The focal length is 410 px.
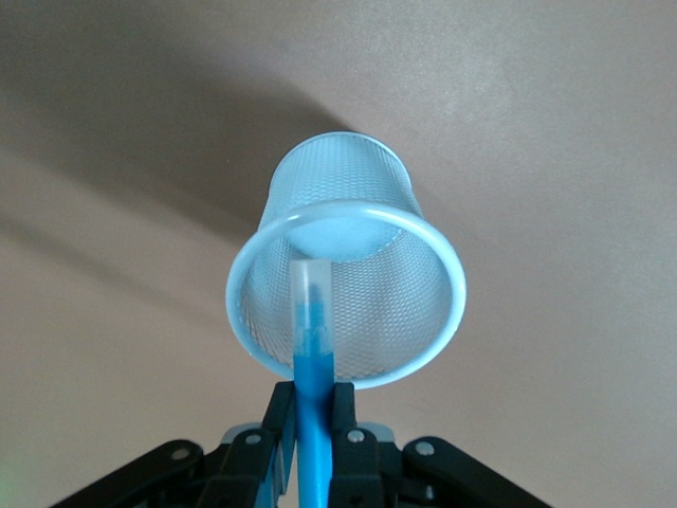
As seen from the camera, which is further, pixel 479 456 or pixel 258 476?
pixel 479 456

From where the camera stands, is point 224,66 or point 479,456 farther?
point 479,456

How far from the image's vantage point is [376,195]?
14.0cm

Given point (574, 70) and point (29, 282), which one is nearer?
point (574, 70)

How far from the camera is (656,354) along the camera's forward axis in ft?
1.029

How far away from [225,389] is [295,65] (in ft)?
0.782

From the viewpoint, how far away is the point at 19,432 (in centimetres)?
33.1

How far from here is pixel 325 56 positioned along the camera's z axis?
191mm

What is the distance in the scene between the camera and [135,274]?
253 millimetres

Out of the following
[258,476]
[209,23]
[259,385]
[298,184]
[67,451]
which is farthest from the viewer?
[67,451]

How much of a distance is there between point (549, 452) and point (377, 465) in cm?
36.1

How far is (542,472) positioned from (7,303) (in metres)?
0.473

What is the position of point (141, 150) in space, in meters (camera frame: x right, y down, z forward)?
(-0.104, -0.054, 0.211)

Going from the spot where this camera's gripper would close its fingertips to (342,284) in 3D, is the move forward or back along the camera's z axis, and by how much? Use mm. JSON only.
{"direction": "forward", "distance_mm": 63}

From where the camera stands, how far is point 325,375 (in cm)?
14.4

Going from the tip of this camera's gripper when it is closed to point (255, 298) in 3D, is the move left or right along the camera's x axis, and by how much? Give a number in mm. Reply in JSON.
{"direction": "left", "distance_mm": 26}

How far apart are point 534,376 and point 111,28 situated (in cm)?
35.2

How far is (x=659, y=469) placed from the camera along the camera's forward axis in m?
0.407

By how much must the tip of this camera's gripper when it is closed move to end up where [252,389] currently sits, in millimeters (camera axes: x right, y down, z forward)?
(-58, 44, 152)

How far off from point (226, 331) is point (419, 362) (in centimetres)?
16.0

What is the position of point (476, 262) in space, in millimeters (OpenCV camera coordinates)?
(86, 5, 259)

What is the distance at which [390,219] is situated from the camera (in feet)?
0.428

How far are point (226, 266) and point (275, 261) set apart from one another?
0.171 feet

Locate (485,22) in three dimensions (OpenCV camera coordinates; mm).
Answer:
(66, -107, 186)

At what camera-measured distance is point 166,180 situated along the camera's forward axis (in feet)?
0.723

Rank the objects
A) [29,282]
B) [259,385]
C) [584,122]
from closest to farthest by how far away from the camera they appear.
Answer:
[584,122]
[29,282]
[259,385]

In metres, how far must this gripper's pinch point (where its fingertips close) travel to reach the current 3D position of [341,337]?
0.040
